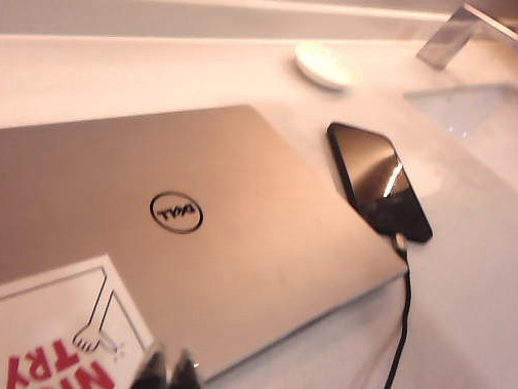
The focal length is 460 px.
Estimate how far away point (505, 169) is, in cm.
63.5
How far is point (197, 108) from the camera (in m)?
0.490
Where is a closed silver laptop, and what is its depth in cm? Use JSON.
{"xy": [135, 232], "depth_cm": 31.4}
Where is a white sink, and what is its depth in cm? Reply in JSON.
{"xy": [484, 119], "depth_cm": 74.5}
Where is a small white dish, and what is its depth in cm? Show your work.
Location: (327, 65)
Opposite edges: (293, 51), (352, 80)
Size in the image = √((352 - 293)² + (80 - 51)²) = 66 px
Actual size ≈ 9.5 cm
Depth = focal length × actual size / size in the image = 460 × 9.5 / 66 = 66.2 cm
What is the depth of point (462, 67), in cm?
90.9
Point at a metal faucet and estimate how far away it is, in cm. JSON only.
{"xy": [469, 34], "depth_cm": 79.2}
